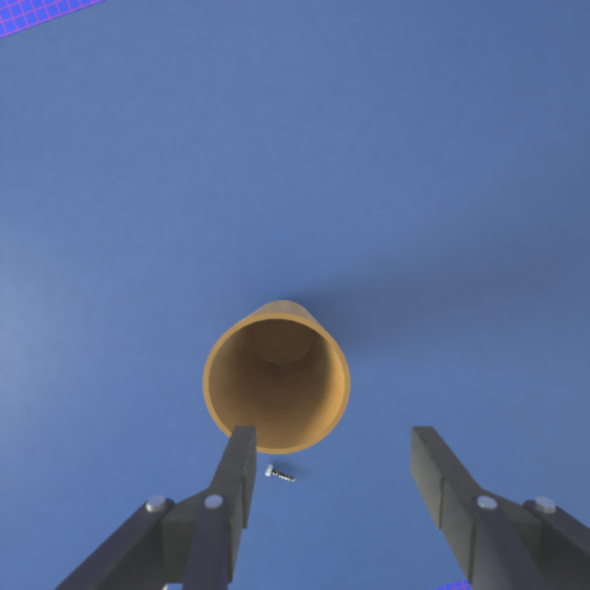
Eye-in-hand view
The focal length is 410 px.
Quick check: how far is pixel (277,130) from the bolt at (277,473) in inches? Round it. Answer: approx. 11 inches
please estimate depth for the bolt at (277,473)
Report lengths in inches. Round it. Answer: approx. 13 inches
how far away is the cup at (277,378) from the camera in this shot
Report lengths in inches. Round it. Answer: approx. 12 inches
